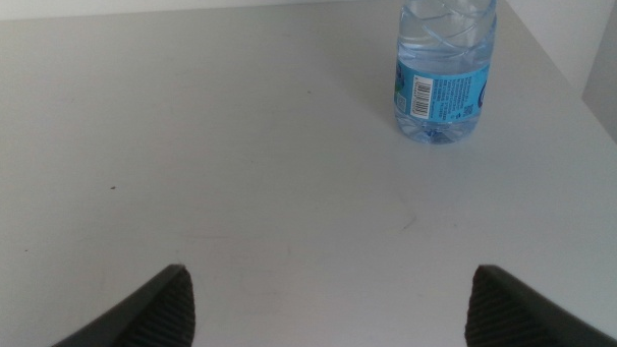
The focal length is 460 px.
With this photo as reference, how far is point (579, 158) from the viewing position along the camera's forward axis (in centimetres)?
33.2

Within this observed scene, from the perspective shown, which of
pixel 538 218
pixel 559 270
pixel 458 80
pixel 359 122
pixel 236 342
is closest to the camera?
pixel 236 342

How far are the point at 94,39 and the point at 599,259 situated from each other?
1.797 feet

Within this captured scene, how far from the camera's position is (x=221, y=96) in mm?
428

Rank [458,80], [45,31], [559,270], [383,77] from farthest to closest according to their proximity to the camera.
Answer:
[45,31], [383,77], [458,80], [559,270]

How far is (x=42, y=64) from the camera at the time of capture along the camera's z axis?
19.82 inches

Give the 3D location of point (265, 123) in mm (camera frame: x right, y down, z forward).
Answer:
(-37, -42, 390)

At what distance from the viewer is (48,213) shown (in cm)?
31.9

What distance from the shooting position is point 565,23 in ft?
1.950

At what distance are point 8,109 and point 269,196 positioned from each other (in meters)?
0.291

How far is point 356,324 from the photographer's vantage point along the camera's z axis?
0.785 ft

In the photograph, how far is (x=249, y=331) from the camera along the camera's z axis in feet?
0.788

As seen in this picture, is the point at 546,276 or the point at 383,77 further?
the point at 383,77

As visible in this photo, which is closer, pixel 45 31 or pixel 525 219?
pixel 525 219

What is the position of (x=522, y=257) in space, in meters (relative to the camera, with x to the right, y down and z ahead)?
(0.122, 0.048, 0.266)

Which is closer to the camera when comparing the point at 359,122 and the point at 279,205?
the point at 279,205

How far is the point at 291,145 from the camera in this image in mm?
365

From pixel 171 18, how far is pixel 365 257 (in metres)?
0.446

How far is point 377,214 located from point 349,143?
0.080 metres

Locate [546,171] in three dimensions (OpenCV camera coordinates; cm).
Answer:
(16.5, -0.1, 32.3)

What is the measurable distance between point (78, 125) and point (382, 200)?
274 millimetres

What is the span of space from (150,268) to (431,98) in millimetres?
214

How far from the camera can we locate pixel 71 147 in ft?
1.242
